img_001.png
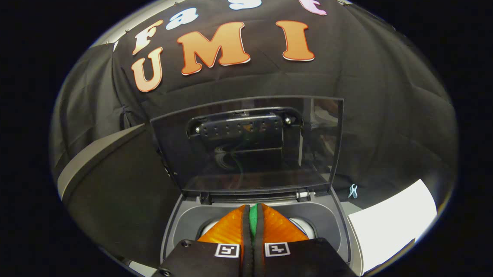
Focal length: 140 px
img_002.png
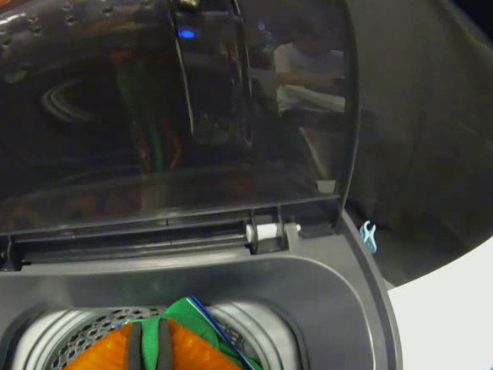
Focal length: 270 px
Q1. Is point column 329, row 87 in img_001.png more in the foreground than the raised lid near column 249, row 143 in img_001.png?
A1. no

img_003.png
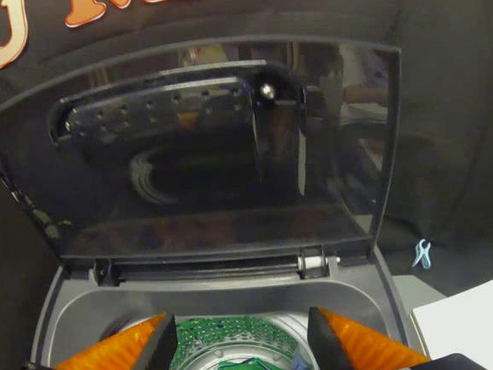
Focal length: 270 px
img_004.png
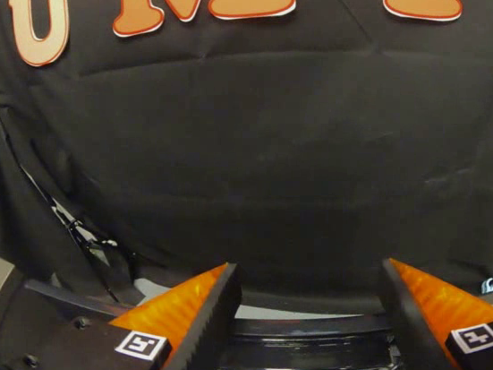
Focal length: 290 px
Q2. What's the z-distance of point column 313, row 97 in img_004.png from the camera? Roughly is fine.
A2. 542 mm

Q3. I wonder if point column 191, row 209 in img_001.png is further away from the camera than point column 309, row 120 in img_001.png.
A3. yes

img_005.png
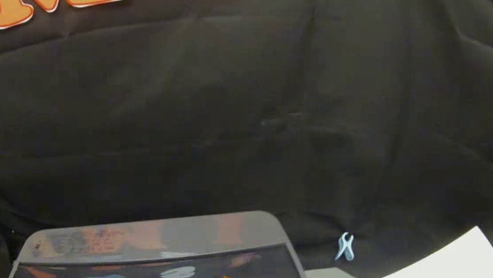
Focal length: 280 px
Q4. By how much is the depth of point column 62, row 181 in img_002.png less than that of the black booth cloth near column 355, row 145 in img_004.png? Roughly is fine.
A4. 427 mm

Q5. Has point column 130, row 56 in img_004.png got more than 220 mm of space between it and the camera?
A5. yes

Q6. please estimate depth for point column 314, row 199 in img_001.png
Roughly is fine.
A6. 266 mm

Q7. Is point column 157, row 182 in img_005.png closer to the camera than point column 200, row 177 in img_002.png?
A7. no

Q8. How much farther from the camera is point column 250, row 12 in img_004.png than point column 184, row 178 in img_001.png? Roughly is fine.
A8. 137 mm

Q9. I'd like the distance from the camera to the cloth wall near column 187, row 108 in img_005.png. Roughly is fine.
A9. 783 mm

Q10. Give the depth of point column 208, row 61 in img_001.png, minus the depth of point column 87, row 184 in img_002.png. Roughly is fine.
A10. 450 mm

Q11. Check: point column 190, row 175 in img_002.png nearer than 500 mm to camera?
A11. yes

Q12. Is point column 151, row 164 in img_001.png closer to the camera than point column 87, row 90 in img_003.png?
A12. no

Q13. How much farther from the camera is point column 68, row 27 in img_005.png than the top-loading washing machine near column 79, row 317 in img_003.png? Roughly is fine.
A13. 339 mm

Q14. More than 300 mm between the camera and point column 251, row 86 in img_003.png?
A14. no

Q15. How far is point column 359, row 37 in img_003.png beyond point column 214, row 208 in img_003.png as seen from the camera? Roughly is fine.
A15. 312 mm

